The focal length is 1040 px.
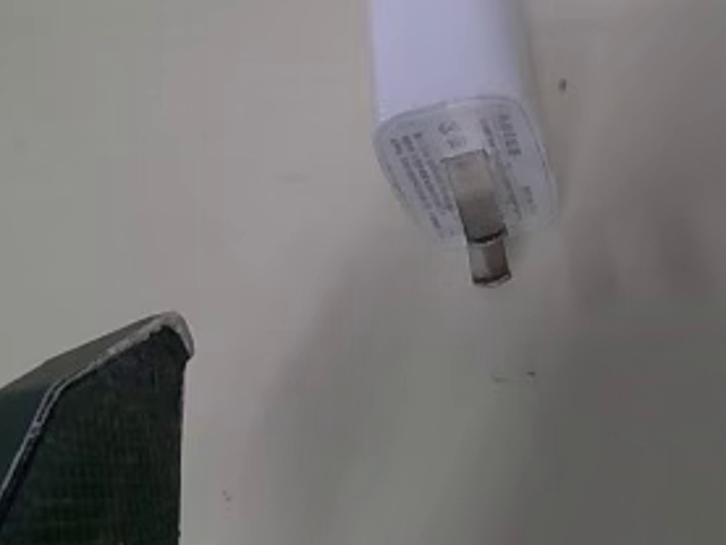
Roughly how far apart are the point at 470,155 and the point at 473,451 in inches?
1.63

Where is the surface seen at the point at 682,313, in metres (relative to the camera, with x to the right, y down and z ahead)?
(0.046, 0.006, 0.147)

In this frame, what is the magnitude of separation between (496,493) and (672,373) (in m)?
0.030

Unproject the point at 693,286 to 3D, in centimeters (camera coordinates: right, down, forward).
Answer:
(4.8, 0.2, 14.9)

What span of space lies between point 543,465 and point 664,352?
0.078ft

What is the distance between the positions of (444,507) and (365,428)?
0.054ft

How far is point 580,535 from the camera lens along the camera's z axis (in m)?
0.135

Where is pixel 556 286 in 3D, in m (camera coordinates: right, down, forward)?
(0.029, 0.002, 0.154)

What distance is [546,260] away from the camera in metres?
0.156

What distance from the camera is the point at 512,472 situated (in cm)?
14.2

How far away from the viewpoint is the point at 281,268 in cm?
16.6

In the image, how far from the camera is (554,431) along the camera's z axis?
143 millimetres

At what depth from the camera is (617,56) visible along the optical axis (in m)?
0.171

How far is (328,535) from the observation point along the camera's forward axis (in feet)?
0.467

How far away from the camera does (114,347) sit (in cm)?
8.6

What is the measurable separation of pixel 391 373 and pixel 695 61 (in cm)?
7.2

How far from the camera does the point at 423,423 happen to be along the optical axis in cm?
14.8

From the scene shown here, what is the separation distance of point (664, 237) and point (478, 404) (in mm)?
38
